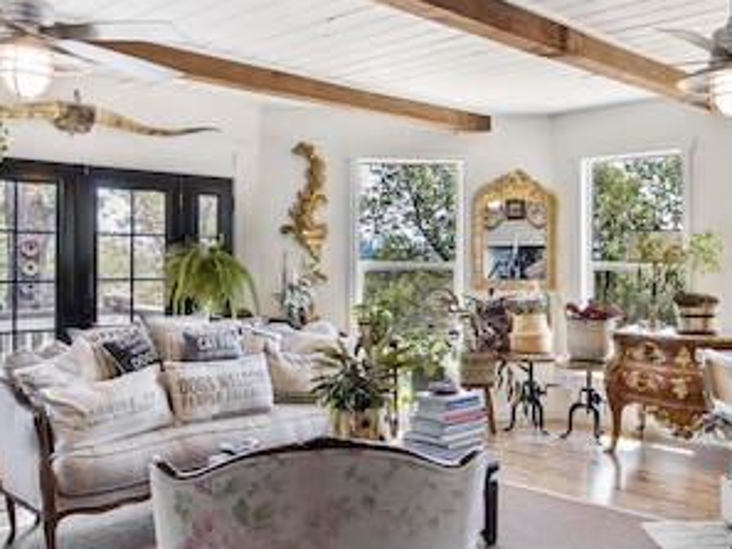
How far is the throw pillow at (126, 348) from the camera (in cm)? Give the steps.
Endpoints: (107, 358), (152, 340)
Real size ≈ 23.6 cm
Size in the image = √((152 − 107)² + (358 − 340)²) = 48 px
Focal length ≈ 810 px
Distance from the camera = focal length × real size / size in the image = 810 × 23.6 / 48 = 398.2 cm
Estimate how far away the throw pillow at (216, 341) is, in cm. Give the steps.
Endpoints: (182, 343), (243, 339)
Real size ≈ 32.5 cm
Size in the image = √((243 − 182)² + (343 − 339)²) = 61 px
Distance from the camera = focal length × real size / size in the image = 810 × 32.5 / 61 = 431.6 cm
